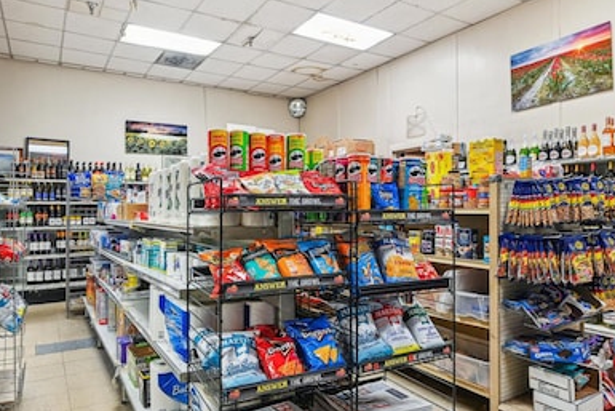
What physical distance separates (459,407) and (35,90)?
7.42 meters

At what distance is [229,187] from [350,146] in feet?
9.97

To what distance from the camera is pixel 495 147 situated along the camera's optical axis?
338 cm

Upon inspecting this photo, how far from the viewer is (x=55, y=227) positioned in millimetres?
6079

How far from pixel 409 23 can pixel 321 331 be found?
5.32 meters

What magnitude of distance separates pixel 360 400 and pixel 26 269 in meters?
5.96

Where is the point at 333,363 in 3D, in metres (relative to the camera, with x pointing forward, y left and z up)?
(1.66, -0.09, -0.61)

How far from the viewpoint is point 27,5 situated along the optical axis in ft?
16.6

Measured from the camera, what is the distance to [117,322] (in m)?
3.72

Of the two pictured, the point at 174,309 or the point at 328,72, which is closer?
the point at 174,309

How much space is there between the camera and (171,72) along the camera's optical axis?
24.8 feet

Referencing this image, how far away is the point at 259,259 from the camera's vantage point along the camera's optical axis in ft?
5.29

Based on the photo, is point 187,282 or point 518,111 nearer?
point 187,282

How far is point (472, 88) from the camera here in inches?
242

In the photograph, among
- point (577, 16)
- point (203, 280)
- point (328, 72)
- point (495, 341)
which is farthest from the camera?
point (328, 72)

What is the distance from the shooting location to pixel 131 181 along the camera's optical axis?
6797 mm

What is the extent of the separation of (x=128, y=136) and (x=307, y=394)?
674cm

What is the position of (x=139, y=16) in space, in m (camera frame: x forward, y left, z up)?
(5.50, 2.14, 2.36)

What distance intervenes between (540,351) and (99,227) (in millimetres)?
4980

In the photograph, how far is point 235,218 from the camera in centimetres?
194

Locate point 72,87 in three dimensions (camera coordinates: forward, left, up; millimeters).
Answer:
(7169, 3986, 1980)

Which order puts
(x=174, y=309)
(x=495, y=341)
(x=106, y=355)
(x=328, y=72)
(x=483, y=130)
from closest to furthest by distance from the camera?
(x=174, y=309)
(x=495, y=341)
(x=106, y=355)
(x=483, y=130)
(x=328, y=72)

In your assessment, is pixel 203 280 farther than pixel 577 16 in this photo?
No
